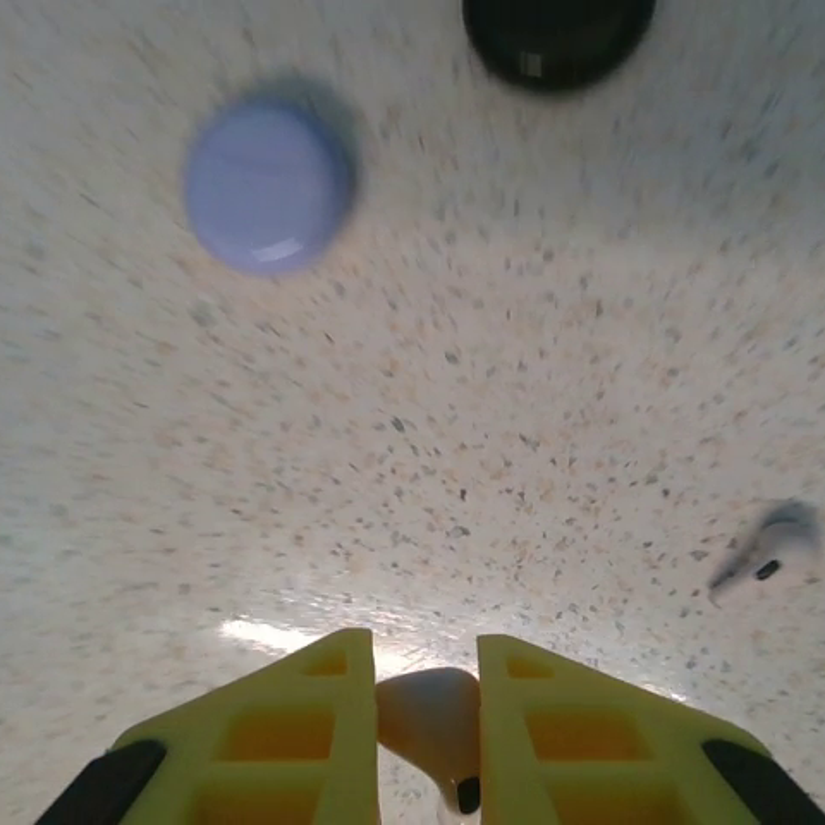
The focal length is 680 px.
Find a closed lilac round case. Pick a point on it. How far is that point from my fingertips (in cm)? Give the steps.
Where the fingertips would meet: pixel (430, 669), depth: about 9.3 cm
Closed lilac round case: pixel (268, 181), depth: about 18.6 cm
Forward = object depth - fingertip depth = 18.6 - 9.3 = 9.3 cm
Right of the fingertips: about -4.3 cm
Down from the fingertips: about -10.0 cm
Total distance = sqrt(forward^2 + right^2 + down^2) = sqrt(9.3^2 + (-4.3)^2 + (-10.0)^2) = 14.3 cm
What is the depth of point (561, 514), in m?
0.203
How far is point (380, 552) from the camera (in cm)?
21.6
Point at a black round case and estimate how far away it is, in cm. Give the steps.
Location: (559, 31)
Edges: (473, 46), (636, 46)
Size in pixels = 636 - 473 = 163 px
True size: about 4.2 cm
Depth = focal length * true size / size in pixels = 680 * 4.2 / 163 = 17.5 cm
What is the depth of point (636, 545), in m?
0.200
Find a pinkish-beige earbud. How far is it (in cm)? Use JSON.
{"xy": [432, 719], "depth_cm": 8.4}
